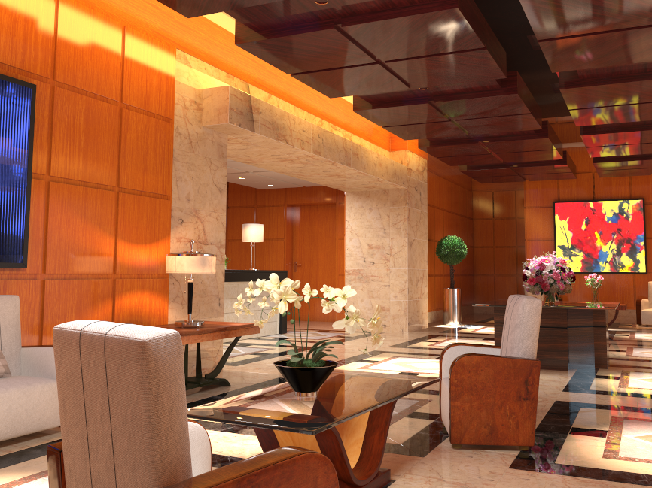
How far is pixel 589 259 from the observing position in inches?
618

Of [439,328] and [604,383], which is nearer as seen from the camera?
[604,383]

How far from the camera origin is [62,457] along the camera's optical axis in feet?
6.80

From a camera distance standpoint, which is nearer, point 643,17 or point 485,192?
point 643,17

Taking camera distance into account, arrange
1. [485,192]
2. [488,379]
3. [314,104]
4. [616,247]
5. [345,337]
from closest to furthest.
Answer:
[488,379]
[314,104]
[345,337]
[616,247]
[485,192]

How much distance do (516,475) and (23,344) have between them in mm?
3733

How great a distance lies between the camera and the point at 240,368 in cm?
780

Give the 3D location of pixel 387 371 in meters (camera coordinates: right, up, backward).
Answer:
(0.69, -1.44, -7.64)

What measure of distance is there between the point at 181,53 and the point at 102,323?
572 centimetres

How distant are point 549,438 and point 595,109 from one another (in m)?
5.52

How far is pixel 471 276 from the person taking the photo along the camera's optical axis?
18.8 metres

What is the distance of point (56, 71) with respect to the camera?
549cm

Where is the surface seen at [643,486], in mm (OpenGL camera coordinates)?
(1676, -1277, -3596)

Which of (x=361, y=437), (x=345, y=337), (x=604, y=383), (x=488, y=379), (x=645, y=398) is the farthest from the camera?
(x=345, y=337)

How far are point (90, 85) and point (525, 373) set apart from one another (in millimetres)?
4312

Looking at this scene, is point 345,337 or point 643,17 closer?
point 643,17

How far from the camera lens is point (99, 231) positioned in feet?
19.5

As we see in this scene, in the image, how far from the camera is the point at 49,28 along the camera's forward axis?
17.8 feet

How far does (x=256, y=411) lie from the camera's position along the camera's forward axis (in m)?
3.03

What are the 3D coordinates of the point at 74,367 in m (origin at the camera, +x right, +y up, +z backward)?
(-0.73, -0.36, -1.96)

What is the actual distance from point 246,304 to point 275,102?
148 inches

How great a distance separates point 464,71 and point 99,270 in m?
4.24

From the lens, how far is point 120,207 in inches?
243
